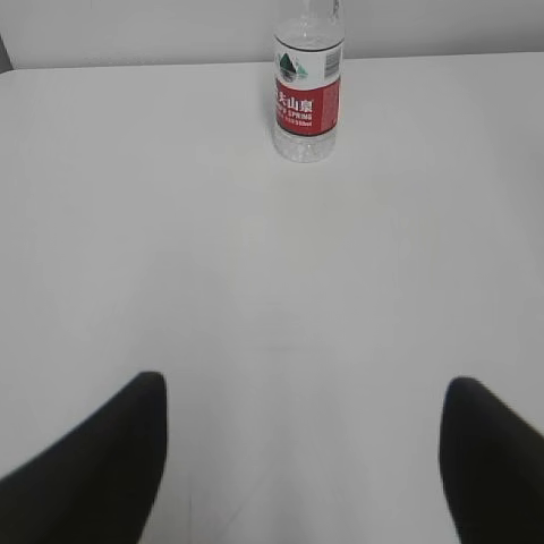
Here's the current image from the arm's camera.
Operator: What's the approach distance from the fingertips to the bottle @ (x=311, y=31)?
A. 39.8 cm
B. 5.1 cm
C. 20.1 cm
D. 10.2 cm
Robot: A.
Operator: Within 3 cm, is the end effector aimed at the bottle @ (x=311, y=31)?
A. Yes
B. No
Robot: B.
